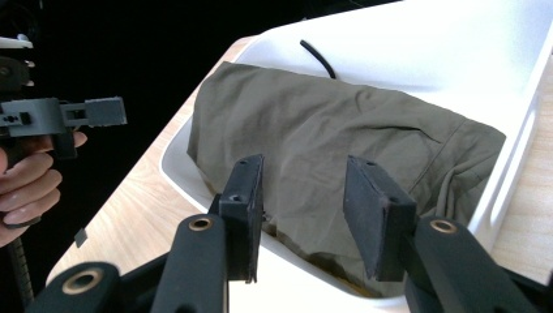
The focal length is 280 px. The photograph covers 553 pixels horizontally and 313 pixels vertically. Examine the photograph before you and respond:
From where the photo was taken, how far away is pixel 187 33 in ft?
3.704

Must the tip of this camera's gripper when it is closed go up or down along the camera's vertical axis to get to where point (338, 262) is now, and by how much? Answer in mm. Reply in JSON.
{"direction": "down", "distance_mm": 52}

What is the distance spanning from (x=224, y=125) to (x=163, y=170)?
0.234ft

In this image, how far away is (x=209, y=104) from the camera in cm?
28.7

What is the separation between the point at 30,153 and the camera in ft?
0.838

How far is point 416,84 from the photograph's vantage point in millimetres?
259

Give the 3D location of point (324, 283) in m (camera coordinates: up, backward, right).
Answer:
(-0.055, -0.122, 0.021)

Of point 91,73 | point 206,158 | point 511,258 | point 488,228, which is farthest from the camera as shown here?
point 91,73

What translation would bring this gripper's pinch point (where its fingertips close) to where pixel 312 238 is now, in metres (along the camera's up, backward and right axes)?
(-0.045, -0.065, 0.014)

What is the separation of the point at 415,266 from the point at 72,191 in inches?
47.83

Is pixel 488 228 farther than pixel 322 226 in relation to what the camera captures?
No

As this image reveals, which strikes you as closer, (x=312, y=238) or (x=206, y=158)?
(x=312, y=238)

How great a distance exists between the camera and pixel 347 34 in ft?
0.859

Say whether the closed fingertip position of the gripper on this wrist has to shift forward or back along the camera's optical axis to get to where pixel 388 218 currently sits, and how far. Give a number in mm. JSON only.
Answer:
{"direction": "back", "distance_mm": 49}

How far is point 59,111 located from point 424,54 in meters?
0.277

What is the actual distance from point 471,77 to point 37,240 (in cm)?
128.3

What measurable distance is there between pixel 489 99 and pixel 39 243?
1294 mm

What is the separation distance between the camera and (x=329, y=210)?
0.195 m

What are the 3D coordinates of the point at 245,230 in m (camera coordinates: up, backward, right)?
(-0.019, -0.074, -0.008)

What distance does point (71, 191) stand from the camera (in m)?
1.001

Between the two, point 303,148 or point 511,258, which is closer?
point 511,258

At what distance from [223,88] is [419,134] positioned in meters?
0.190

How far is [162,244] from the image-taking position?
1.193 feet

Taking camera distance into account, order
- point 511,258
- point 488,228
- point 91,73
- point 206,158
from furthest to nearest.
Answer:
1. point 91,73
2. point 206,158
3. point 511,258
4. point 488,228

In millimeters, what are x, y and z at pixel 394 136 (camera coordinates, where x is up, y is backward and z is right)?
(14, -195, 82)

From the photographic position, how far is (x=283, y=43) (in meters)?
0.319

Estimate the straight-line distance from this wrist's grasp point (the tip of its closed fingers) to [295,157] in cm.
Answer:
12.5
